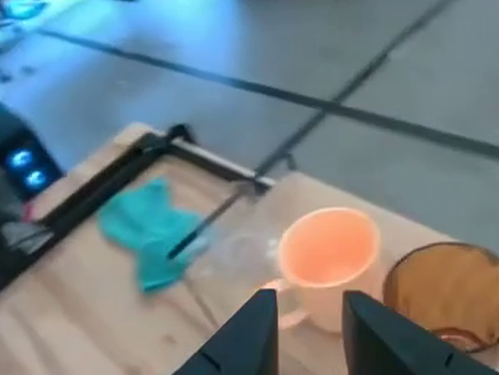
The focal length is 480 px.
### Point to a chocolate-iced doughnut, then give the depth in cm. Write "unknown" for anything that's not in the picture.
unknown

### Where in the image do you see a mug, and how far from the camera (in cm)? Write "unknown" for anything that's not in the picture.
<325, 252>, 43.3 cm

